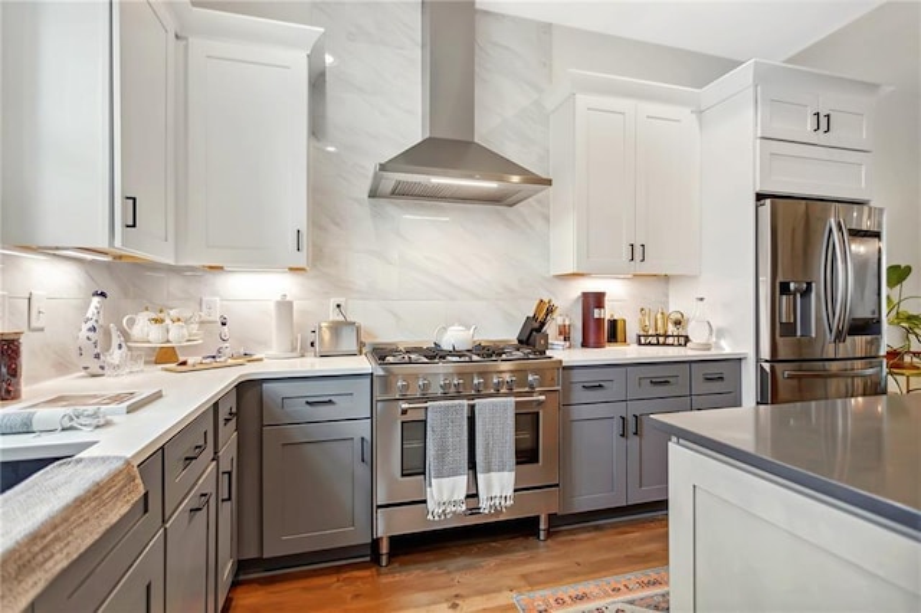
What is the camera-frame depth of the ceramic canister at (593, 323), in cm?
306.6
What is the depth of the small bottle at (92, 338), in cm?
182.4
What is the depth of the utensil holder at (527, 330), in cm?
285.5
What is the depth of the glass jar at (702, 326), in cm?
297.5
